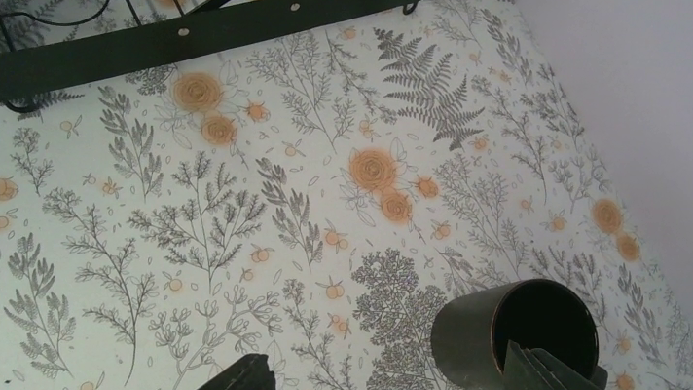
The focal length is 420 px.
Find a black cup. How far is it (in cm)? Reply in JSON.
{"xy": [532, 313], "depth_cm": 32.7}
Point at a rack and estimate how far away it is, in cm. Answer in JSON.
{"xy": [54, 47], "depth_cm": 29.4}
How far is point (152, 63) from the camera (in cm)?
35.2
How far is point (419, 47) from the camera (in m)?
0.452
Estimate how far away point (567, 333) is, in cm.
30.3
